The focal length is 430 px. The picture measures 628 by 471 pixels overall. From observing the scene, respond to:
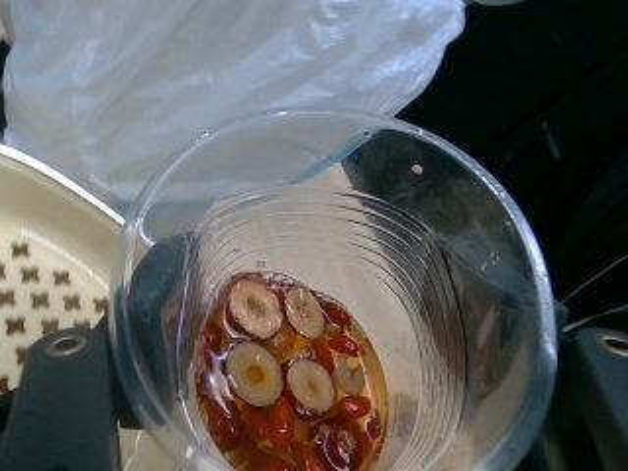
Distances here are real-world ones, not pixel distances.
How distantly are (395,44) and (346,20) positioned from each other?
0.030 m

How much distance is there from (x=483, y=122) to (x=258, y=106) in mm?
1411

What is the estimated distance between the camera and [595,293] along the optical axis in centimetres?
165.8

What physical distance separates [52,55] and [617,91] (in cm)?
155.6

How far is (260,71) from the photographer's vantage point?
0.190 meters

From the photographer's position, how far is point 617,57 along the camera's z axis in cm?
126.8

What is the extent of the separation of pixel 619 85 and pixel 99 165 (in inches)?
60.36

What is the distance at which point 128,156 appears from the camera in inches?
8.61

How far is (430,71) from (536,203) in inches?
63.11

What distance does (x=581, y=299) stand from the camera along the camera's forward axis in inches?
67.13

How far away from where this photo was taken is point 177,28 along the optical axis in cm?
17.9

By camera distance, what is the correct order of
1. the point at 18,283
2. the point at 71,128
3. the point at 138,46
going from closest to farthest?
the point at 18,283 < the point at 138,46 < the point at 71,128

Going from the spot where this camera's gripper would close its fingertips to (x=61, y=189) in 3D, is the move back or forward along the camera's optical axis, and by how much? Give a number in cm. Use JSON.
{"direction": "forward", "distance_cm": 4.2}

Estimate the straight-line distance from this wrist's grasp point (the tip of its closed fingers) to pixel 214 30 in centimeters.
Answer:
12.5

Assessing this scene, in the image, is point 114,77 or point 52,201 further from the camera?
point 114,77

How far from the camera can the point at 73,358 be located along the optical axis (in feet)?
0.211

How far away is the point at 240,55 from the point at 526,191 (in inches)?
64.27

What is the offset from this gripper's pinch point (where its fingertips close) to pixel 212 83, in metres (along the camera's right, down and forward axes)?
(-0.046, -0.078, 0.083)

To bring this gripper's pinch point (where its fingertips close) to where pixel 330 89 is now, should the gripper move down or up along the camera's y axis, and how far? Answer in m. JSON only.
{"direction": "up", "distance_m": 0.074}

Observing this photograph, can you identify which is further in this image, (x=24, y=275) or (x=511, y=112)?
(x=511, y=112)

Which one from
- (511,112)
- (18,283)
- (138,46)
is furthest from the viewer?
(511,112)

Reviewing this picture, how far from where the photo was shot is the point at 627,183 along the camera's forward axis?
1.564 m

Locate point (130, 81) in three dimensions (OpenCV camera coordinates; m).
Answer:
(-0.087, -0.073, 0.194)

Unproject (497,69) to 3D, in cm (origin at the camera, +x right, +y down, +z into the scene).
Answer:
(55.8, -50.8, 135.8)

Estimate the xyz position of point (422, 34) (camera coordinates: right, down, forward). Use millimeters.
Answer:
(51, -96, 208)

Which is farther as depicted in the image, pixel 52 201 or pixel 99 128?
pixel 99 128

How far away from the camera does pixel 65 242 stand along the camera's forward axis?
0.164 m
